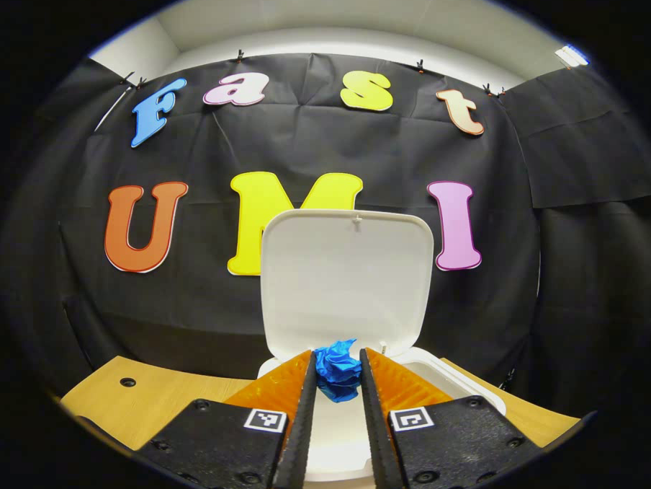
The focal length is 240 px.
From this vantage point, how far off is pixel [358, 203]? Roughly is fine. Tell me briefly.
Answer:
0.58 metres.
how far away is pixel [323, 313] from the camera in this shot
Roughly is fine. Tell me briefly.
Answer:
Somewhere near 0.22 metres.
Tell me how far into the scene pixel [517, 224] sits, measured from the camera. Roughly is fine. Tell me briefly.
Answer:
About 0.55 metres.
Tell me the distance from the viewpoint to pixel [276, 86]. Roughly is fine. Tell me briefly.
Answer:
Maybe 0.56 metres.
